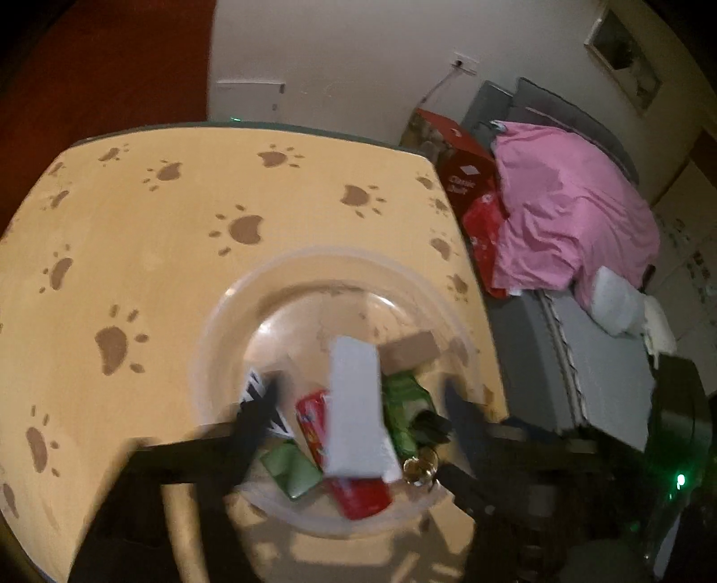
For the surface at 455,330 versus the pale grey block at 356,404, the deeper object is the surface at 455,330.
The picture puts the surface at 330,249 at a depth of 9.5 inches.
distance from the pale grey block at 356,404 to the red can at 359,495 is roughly 2.5 inches
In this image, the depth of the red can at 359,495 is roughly 5.6 inches.
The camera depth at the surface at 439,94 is 48.0 inches.
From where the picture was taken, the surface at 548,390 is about 30.9 inches away.
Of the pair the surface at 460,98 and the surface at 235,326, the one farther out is the surface at 460,98.
